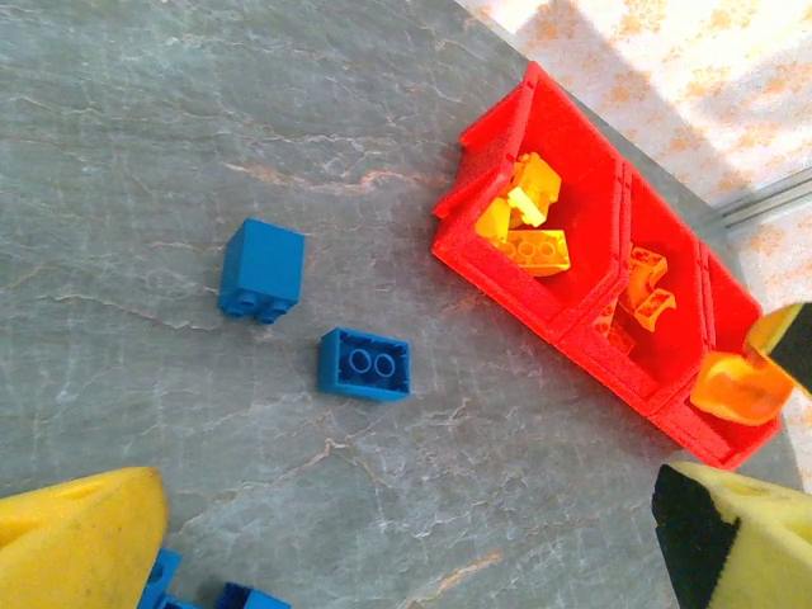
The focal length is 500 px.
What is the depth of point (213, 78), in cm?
30.0
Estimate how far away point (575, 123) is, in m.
0.405
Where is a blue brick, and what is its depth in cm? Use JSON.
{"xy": [168, 561], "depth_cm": 17.5}
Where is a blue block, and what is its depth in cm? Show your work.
Position in the image: (260, 284)
Edge pixels: (255, 317), (269, 225)
Apparent size = √((269 - 255)² + (317 - 225)²) = 93 px
Actual size ≈ 4.8 cm
Distance = focal length × actual size / apparent size = 500 × 4.8 / 93 = 25.8 cm
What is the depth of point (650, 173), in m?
0.680
